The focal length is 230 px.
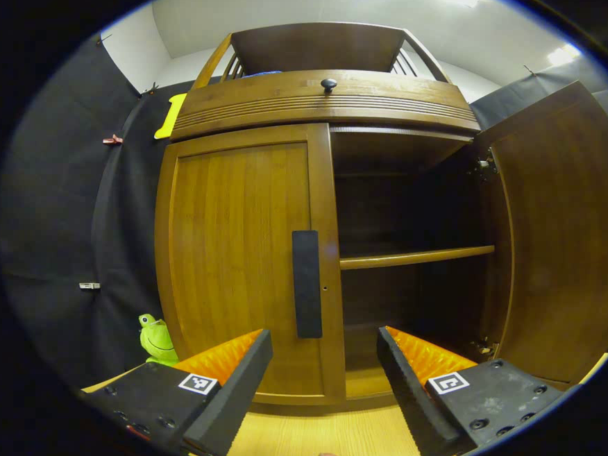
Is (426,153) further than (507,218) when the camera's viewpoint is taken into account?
Yes

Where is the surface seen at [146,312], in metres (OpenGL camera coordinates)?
(-0.666, -0.396, -0.691)

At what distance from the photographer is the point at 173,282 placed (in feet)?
0.976

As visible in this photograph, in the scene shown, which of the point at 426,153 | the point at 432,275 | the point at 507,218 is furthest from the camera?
the point at 432,275

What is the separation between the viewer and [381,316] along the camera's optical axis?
62.9 cm

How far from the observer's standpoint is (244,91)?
0.318m

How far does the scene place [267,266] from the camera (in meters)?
0.294

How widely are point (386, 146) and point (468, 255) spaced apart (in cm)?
26.3

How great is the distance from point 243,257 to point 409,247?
0.557 meters

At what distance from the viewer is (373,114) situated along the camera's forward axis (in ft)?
0.955

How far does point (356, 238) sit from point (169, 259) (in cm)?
52.8

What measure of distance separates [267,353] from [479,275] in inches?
15.30

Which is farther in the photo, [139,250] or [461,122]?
[139,250]

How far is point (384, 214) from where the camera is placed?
0.668 m

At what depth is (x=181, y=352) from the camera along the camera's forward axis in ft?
0.938

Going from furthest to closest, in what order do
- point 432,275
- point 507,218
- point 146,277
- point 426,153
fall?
point 146,277, point 432,275, point 426,153, point 507,218

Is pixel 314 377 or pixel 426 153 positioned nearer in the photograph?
pixel 314 377

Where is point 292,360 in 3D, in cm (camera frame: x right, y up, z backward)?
(-2.2, -22.9, -28.3)

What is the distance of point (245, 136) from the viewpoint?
11.88 inches

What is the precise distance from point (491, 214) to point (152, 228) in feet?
3.388

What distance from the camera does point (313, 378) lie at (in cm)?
27.9

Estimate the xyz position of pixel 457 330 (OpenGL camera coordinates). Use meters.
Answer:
(0.335, -0.261, -0.356)

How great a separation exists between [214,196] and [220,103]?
0.199 m
